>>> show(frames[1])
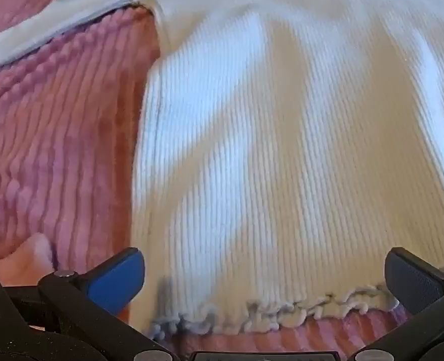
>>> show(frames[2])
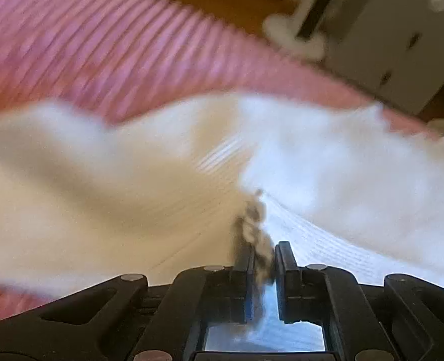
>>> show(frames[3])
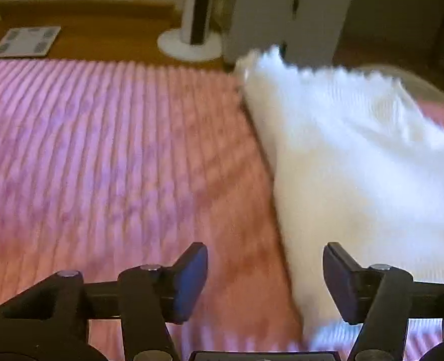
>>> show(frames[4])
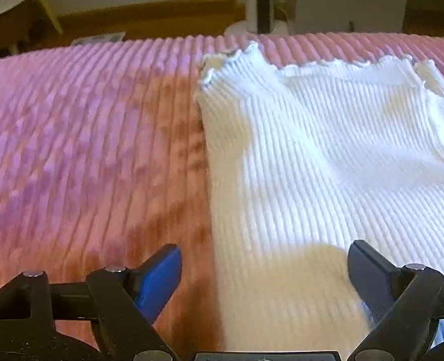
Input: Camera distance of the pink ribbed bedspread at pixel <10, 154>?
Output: 27.4 cm
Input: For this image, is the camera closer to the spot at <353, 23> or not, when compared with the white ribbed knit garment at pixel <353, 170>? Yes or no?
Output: No
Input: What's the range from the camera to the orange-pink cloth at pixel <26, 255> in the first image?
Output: 22.2 cm
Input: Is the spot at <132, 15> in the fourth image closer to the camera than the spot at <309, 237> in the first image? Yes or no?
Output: No
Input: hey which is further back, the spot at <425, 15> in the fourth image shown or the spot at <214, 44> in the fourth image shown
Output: The spot at <425, 15> in the fourth image shown
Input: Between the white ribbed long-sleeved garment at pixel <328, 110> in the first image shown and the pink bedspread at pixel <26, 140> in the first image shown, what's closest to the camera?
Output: The white ribbed long-sleeved garment
